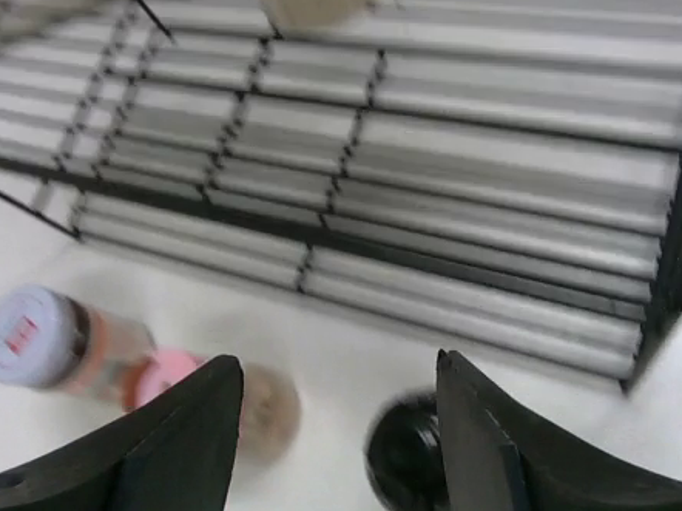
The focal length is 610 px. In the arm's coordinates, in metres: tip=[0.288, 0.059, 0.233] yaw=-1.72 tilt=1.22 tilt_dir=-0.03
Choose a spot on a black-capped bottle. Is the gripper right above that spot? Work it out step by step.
Black-capped bottle: pixel (406, 456)
Spot straight below the gripper: (428, 414)
Error right in the image ≈ -0.011 m
Error up in the image ≈ -0.016 m
Image right, in the arm's axes = (cos(yaw), sin(yaw)) = (cos(-1.72), sin(-1.72)) = (-0.149, -0.989)
Image up, in the arm's axes = (-sin(yaw), cos(yaw)) = (0.989, -0.149)
Move = error right * image right + error up * image up = -0.011 * (-0.149, -0.989) + (-0.016) * (0.989, -0.149) = (-0.014, 0.013) m
Target = tip + move = (0.288, 0.059) + (-0.014, 0.013) = (0.274, 0.072) m
Distance to move = sqrt((-0.014)^2 + 0.013^2) = 0.019 m
Lined up (within 0.02 m)? 0.019 < 0.02, so yes
